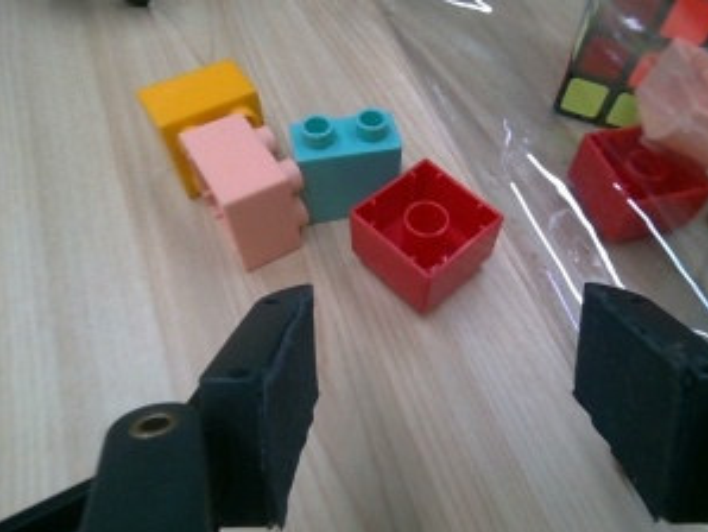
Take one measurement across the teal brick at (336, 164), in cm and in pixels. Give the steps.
True span ≈ 2.9 cm
Opposite edges: (303, 171), (399, 152)
Span in pixels = √((399 - 303)² + (171 - 152)²) = 98 px
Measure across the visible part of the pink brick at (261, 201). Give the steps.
True span ≈ 4.4 cm
Opposite edges: (219, 119), (289, 254)
Span in pixels = √((289 - 219)² + (254 - 119)²) = 152 px
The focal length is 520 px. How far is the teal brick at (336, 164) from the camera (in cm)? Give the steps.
Distance = focal length · true span / span in pixels = 520 · 2.9 / 98 = 15.4 cm
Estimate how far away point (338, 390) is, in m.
0.141
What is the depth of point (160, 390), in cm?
13.8
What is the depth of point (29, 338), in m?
0.144
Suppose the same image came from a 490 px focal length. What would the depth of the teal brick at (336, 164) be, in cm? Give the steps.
Distance = focal length · true span / span in pixels = 490 · 2.9 / 98 = 14.5 cm
